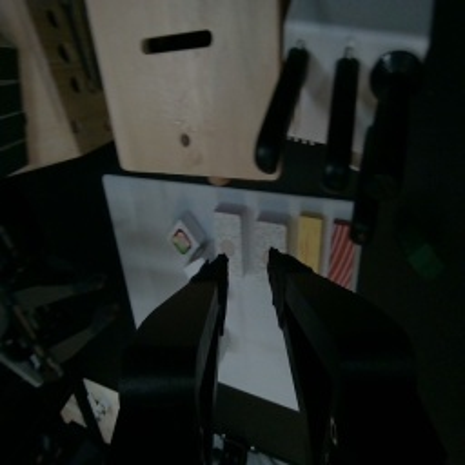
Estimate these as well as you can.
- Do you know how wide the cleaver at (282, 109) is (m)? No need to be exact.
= 0.01
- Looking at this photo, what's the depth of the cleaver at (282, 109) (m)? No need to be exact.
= 0.14
